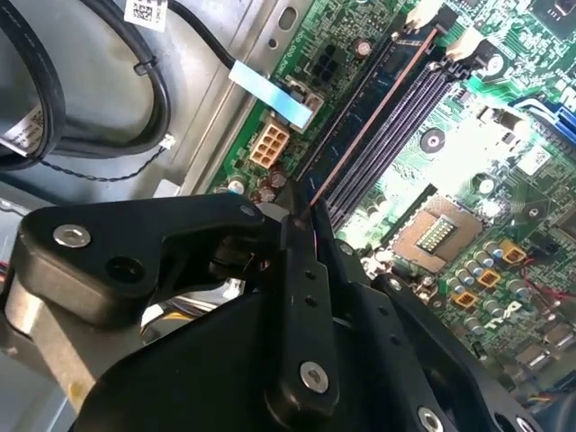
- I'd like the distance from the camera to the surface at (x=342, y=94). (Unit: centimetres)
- ~15.4 centimetres
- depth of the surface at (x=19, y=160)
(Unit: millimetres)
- ~149 millimetres
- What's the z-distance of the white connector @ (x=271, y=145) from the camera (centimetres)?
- ~15.3 centimetres
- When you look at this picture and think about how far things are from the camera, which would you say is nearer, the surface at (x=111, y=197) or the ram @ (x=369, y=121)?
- the ram @ (x=369, y=121)
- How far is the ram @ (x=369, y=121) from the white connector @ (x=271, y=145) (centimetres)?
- ~4.2 centimetres
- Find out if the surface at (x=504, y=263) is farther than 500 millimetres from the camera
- no
